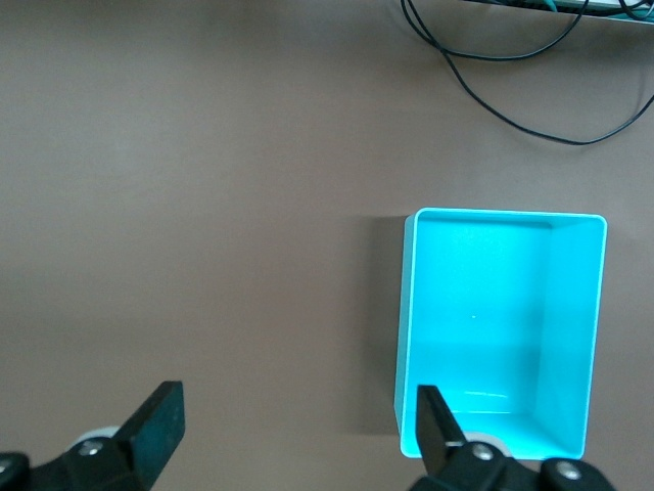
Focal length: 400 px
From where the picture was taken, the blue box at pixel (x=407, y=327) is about 517 mm away.
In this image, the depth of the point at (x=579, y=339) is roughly 520 mm.
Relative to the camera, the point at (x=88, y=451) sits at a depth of 103 mm.
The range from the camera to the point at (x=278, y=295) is 583 mm.
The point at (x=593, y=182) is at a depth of 583 mm.
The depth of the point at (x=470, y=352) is 599 mm.
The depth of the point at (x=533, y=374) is 604 mm.
